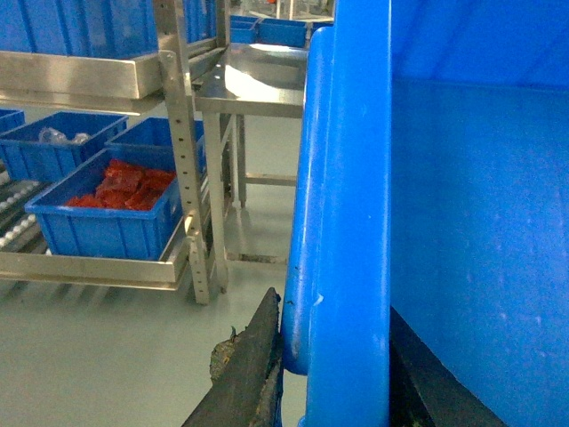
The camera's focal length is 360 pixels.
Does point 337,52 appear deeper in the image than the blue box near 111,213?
no

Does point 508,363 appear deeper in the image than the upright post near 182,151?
no

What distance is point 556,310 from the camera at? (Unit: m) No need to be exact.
It's 0.23 metres away.

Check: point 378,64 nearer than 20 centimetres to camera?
yes

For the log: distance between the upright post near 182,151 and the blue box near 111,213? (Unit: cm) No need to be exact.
It comes to 26 centimetres.

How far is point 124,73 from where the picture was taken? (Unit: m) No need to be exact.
The depth is 0.71 metres.

